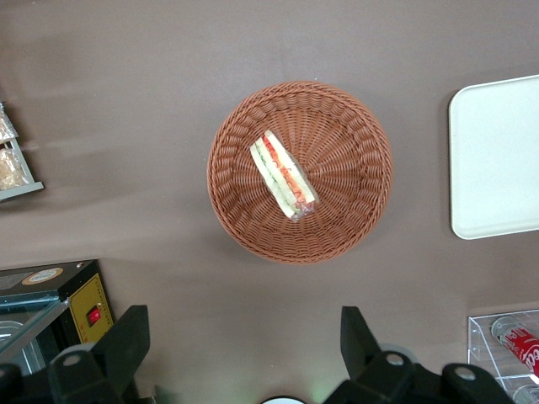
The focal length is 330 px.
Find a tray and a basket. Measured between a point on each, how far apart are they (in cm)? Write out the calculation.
Tray: at (493, 115), depth ≈ 53.8 cm
Basket: at (333, 136), depth ≈ 53.8 cm
Difference across the image ≈ 26.7 cm
Depth difference = 53.8 − 53.8 = 0.0 cm
Straight-line distance = √(difference across the image² + depth difference²) = √(26.7² + 0.0²) = 26.7 cm
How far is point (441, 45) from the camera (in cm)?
51.4
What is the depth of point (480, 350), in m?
0.650
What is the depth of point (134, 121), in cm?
55.2
